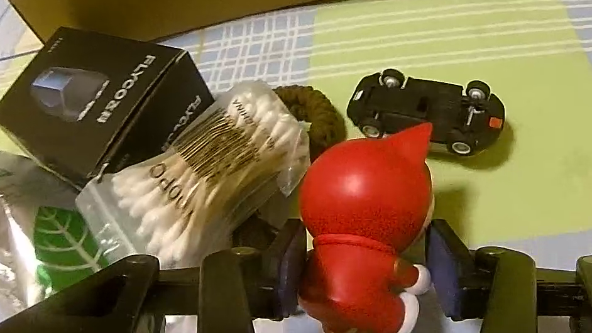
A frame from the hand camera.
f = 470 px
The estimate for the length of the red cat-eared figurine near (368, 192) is 6 centimetres.
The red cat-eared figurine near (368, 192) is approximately 3 centimetres in width.
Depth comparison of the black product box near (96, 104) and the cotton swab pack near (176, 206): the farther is the black product box.
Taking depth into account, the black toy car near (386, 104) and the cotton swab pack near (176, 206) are 10 centimetres apart.
